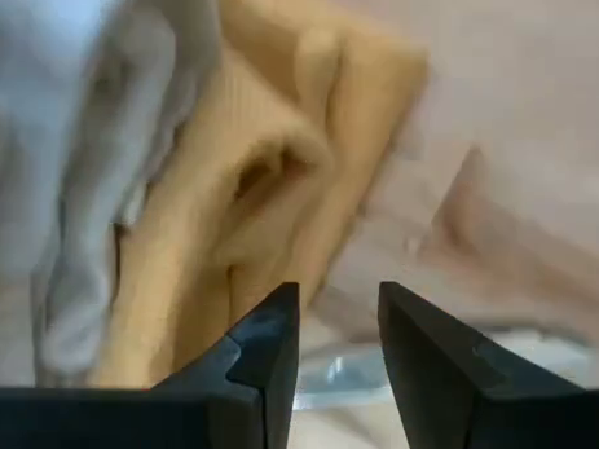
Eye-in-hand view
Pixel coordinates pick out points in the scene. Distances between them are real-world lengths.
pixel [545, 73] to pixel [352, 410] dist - 5.1 inches
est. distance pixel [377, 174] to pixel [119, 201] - 3.2 inches
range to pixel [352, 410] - 6.1 inches
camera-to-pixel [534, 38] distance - 4.8 inches
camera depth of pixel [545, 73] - 4.8 inches
